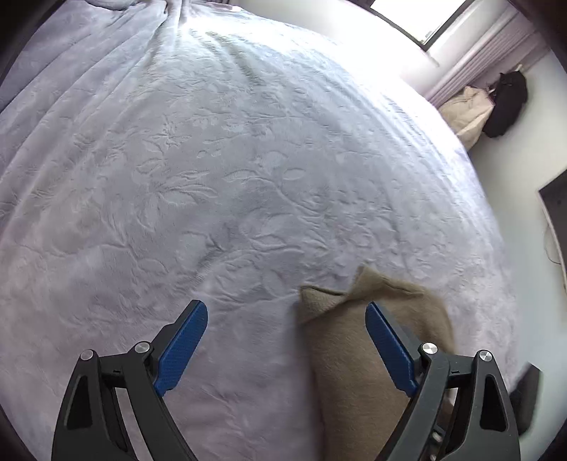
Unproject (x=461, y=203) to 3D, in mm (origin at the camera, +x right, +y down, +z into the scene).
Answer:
(459, -99, 430)

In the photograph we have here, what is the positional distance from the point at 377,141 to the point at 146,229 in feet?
1.30

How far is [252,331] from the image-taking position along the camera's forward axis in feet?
0.53

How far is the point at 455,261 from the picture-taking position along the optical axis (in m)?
0.32

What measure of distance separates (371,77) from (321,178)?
682 millimetres

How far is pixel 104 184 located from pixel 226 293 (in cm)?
16.1

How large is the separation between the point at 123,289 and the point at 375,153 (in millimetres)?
393

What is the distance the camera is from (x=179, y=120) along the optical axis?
0.21 meters

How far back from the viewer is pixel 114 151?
0.551ft

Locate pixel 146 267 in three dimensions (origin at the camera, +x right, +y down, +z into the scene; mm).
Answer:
(-109, 21, 148)

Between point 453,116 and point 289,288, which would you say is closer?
point 289,288

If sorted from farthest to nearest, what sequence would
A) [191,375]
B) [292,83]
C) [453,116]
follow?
[453,116] → [292,83] → [191,375]

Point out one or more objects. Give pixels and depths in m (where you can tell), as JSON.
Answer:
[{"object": "dark panel", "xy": [556, 198]}, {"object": "beige cushion", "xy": [467, 113]}, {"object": "garment", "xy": [354, 354], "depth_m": 0.159}, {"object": "bedspread", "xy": [212, 177], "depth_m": 0.201}, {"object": "black bag", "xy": [506, 103]}]

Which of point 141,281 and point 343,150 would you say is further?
point 343,150

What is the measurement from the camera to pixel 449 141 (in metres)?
0.67

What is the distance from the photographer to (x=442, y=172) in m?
0.45

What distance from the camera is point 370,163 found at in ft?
1.02

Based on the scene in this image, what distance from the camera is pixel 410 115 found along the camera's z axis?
55.3 cm
